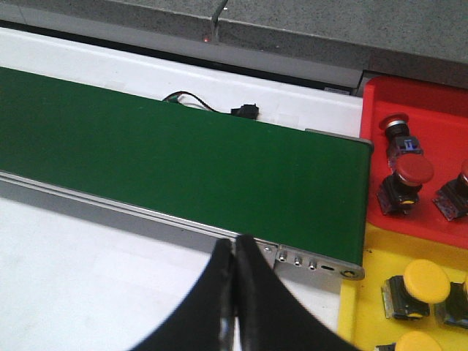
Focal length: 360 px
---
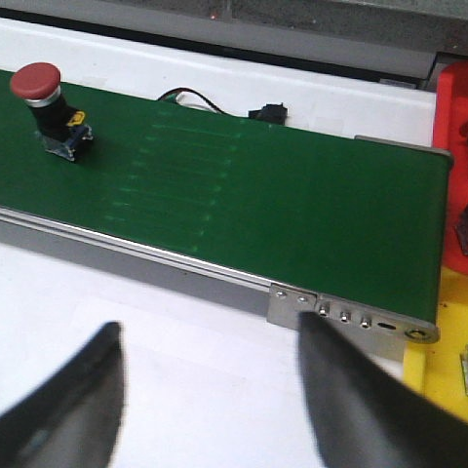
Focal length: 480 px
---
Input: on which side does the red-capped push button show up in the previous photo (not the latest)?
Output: right
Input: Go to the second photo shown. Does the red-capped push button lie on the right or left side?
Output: left
